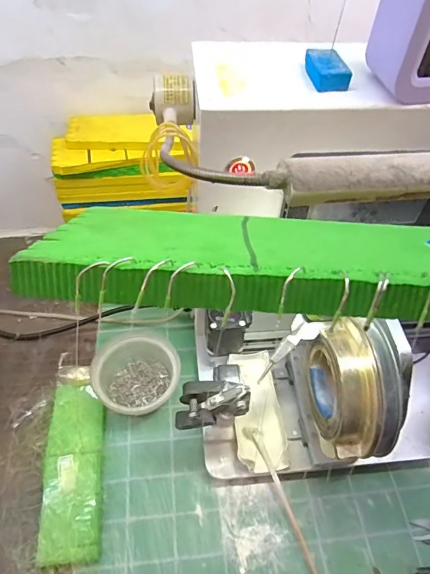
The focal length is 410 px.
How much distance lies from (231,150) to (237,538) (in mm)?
367

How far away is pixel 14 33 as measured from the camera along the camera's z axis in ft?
1.497

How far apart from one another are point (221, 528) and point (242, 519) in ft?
0.074

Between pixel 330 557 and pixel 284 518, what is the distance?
5.4 centimetres

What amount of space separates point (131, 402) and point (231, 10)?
1.524ft

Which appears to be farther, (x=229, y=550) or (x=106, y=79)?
(x=106, y=79)

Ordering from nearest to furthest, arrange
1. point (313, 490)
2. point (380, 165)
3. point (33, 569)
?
point (380, 165)
point (33, 569)
point (313, 490)

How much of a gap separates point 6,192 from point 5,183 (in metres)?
0.015

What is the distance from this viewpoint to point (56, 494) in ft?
1.381

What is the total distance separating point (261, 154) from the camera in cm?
29.9

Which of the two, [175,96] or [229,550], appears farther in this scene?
[229,550]

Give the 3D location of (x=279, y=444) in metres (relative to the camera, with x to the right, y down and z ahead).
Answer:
(0.069, 0.169, 0.445)

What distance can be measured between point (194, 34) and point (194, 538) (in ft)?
1.798

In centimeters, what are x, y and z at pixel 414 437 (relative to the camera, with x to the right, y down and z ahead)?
(22.4, 16.8, 46.4)

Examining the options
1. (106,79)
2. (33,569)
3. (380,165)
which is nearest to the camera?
(380,165)

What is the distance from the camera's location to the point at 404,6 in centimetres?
24.0

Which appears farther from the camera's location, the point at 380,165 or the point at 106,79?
the point at 106,79

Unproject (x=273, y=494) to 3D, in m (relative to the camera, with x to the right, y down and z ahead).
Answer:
(0.062, 0.220, 0.439)

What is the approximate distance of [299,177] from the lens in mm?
201

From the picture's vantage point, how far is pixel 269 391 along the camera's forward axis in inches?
18.54

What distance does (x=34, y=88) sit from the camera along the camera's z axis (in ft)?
1.654

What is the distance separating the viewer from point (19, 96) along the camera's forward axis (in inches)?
20.08

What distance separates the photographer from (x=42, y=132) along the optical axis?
54.8cm
